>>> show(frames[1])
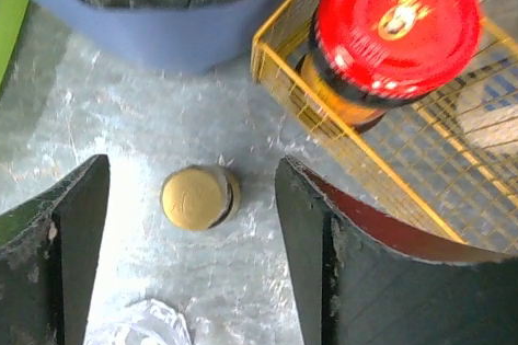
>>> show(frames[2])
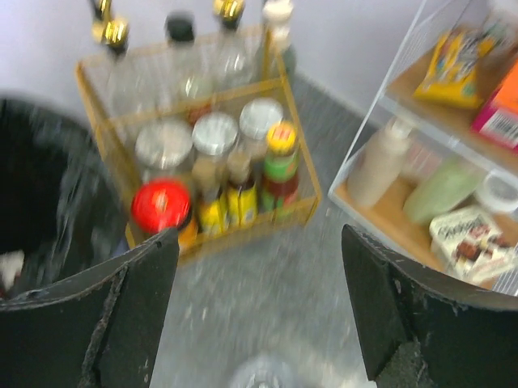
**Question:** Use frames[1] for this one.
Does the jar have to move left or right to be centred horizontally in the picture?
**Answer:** Left.

